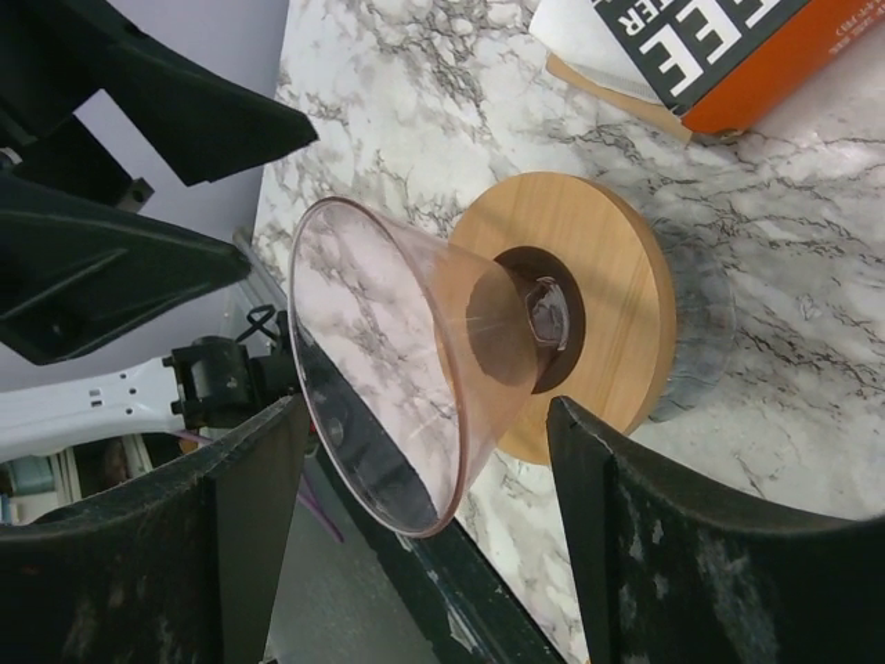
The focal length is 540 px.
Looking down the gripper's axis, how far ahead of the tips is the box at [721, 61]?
13.6 centimetres
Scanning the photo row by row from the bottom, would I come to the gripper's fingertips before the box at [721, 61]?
yes
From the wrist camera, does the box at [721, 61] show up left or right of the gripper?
right
